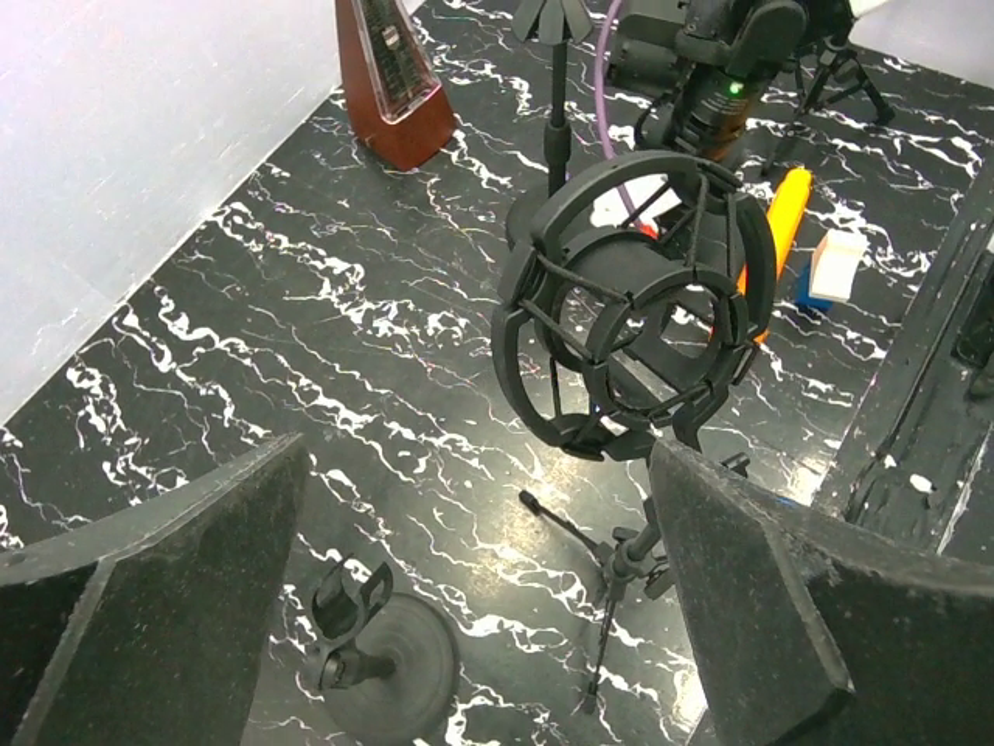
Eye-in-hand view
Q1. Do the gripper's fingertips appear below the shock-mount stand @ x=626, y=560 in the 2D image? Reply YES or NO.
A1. NO

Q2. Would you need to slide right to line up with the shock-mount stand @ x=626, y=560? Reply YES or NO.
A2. YES

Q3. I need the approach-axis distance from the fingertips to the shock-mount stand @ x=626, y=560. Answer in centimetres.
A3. 10.3

